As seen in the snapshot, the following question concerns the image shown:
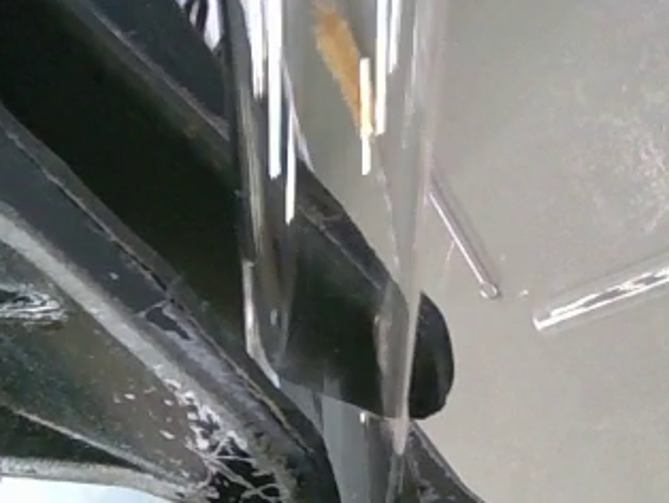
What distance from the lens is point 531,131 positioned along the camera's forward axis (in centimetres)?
38.7

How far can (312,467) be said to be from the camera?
0.091 metres

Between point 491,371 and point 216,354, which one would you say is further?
point 491,371

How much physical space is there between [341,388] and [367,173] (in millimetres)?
27

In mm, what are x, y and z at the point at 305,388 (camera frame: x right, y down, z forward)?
(-3, 15, 93)

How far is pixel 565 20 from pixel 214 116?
315 millimetres

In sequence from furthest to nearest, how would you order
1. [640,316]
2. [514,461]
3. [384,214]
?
1. [514,461]
2. [640,316]
3. [384,214]

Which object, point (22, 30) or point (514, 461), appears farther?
point (514, 461)

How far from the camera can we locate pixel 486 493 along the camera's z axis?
384mm

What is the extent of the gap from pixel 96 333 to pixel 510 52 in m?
0.344

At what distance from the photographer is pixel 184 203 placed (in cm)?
10.0

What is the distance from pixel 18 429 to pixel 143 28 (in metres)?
0.054

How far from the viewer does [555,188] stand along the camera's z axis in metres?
0.373

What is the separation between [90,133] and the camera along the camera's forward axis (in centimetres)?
10.1

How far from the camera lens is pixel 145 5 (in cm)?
10.5

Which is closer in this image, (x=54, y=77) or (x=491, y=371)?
(x=54, y=77)

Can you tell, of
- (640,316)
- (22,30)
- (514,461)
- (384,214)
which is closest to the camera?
(384,214)

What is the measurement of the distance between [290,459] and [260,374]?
10 mm

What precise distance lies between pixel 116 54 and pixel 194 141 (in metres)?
0.014

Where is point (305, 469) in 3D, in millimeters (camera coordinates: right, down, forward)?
(-3, 24, 90)

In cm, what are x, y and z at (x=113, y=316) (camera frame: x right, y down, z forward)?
(-2.2, 0.7, 8.6)

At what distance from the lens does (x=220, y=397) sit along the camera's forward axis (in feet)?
0.278

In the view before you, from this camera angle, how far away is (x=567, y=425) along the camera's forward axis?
0.355 metres
